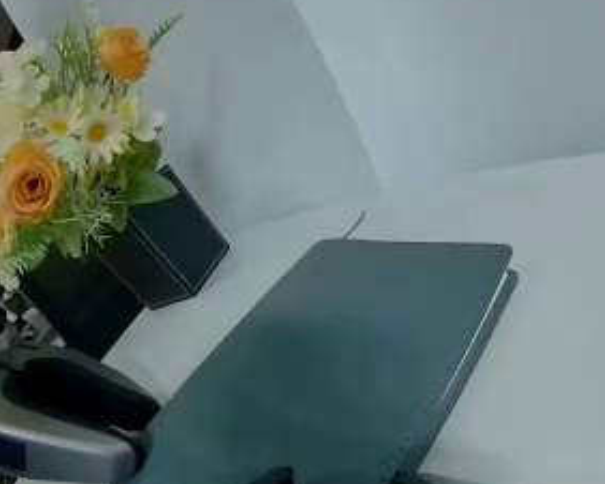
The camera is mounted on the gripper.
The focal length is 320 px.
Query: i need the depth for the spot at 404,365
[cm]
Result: Approximately 12.3 centimetres.
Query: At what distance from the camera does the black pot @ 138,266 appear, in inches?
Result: Approximately 13.4 inches.
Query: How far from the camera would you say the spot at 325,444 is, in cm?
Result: Approximately 11.2 centimetres.
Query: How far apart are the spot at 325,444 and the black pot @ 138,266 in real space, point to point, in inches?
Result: Approximately 11.8 inches.
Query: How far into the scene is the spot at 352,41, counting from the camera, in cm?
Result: Approximately 27.2 centimetres.
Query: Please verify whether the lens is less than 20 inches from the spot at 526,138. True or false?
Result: True.
